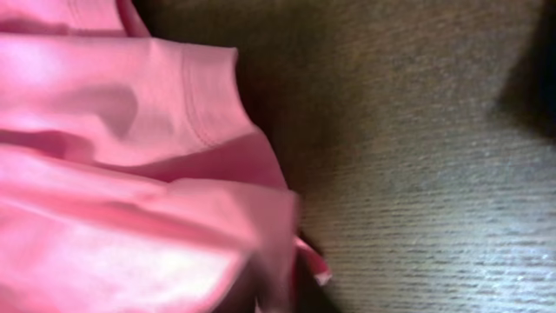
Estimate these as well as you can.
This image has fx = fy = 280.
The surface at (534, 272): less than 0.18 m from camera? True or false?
True
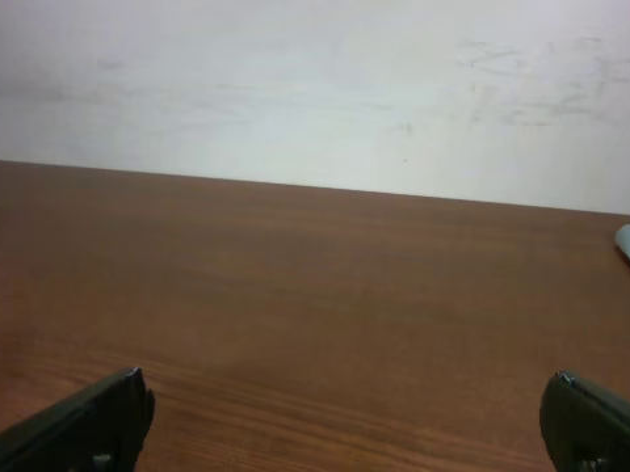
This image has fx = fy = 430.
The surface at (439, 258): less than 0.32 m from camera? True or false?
False
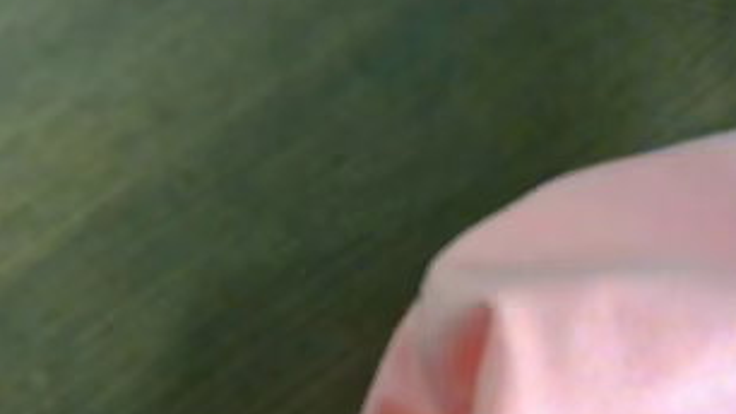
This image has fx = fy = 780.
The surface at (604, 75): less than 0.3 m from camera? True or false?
True
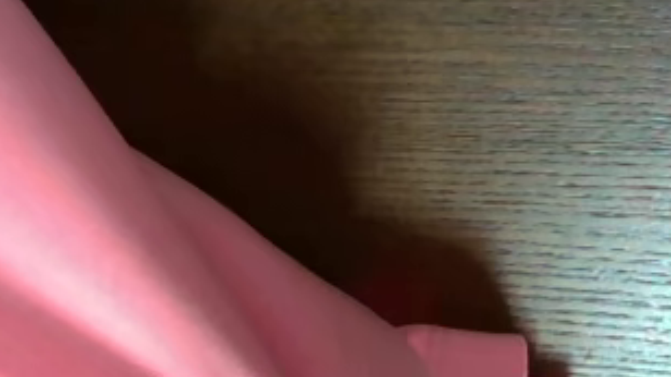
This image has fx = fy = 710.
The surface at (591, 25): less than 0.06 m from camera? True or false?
False
